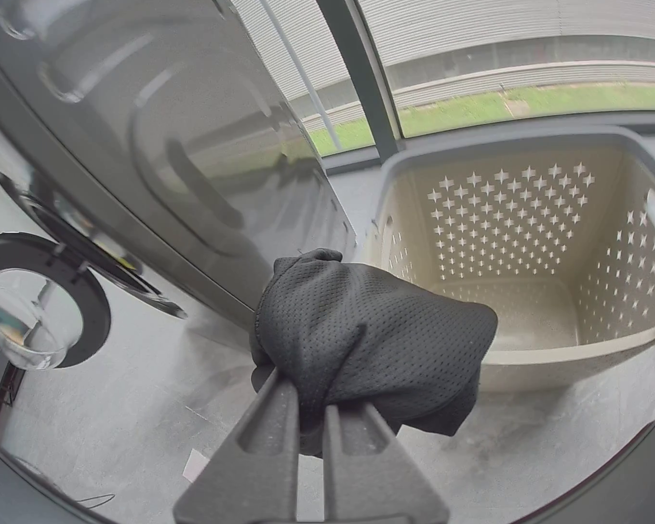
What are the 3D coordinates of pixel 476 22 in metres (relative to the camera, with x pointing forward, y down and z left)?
(0.457, -0.653, -0.450)

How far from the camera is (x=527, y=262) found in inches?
16.96

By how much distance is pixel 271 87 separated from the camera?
0.367 metres

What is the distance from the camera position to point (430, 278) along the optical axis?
1.745 feet

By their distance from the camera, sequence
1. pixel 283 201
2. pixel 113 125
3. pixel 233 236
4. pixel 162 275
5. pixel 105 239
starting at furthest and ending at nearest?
pixel 283 201
pixel 233 236
pixel 162 275
pixel 105 239
pixel 113 125

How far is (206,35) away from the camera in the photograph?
9.16 inches

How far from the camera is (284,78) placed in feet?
2.320

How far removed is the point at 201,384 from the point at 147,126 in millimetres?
722

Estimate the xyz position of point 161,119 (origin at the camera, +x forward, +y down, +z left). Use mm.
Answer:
(205, -148, 176)

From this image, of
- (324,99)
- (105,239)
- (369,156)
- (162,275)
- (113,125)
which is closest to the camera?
(113,125)

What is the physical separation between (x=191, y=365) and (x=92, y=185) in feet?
2.411

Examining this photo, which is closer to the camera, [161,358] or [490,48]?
[490,48]

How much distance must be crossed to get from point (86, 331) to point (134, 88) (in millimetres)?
713

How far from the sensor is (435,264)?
19.92 inches

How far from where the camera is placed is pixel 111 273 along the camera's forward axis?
0.470 meters

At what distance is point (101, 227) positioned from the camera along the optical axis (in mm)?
174

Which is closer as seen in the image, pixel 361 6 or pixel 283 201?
pixel 283 201

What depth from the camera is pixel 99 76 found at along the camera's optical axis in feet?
0.443

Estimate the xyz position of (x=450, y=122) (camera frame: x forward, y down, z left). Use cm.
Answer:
(75.5, -47.5, -44.6)

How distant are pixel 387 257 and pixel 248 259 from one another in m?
0.185

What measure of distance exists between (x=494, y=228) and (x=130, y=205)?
513 millimetres

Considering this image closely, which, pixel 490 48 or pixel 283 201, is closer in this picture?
pixel 283 201

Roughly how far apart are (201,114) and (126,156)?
0.115m
